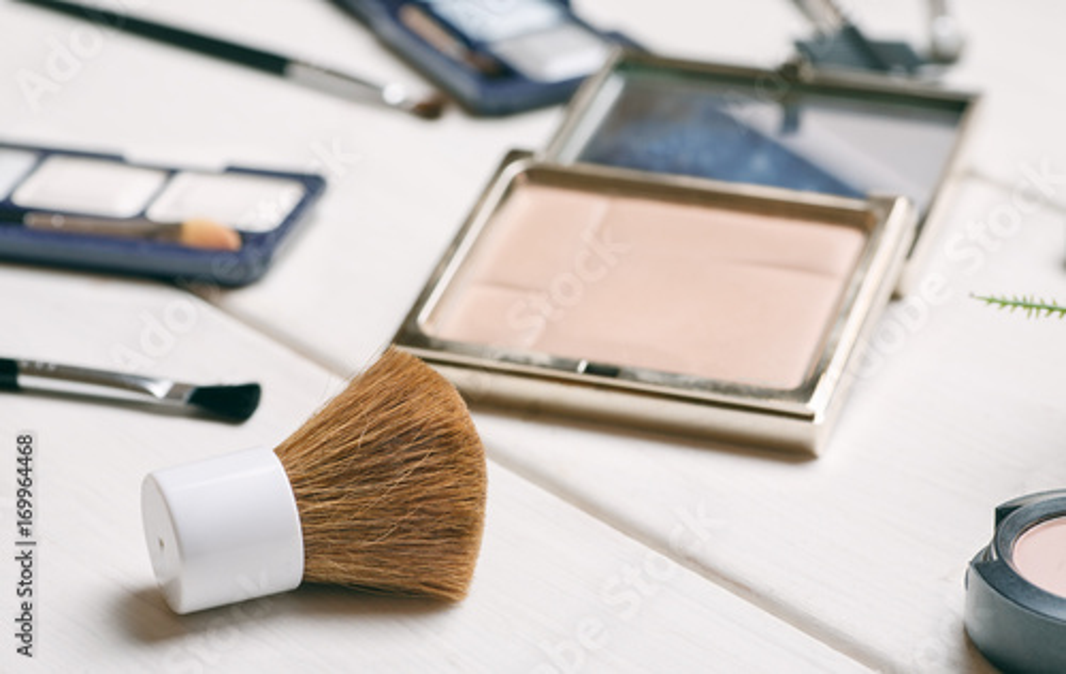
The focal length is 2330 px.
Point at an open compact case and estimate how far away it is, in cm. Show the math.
Pixel: (691, 250)
Edges: (414, 352), (956, 152)
Size in pixels = √((956 - 414)² + (352 - 152)²) = 578 px
Actual size ≈ 10.6 cm
Depth = focal length × actual size / size in pixels = 2330 × 10.6 / 578 = 42.7 cm
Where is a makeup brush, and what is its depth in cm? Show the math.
Pixel: (329, 500)
Edges: (150, 555), (482, 453)
Size in pixels = √((482 - 150)² + (555 - 453)²) = 347 px
Actual size ≈ 5.4 cm
Depth = focal length × actual size / size in pixels = 2330 × 5.4 / 347 = 36.3 cm
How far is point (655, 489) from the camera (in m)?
0.392
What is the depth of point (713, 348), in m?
0.407
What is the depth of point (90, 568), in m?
0.378
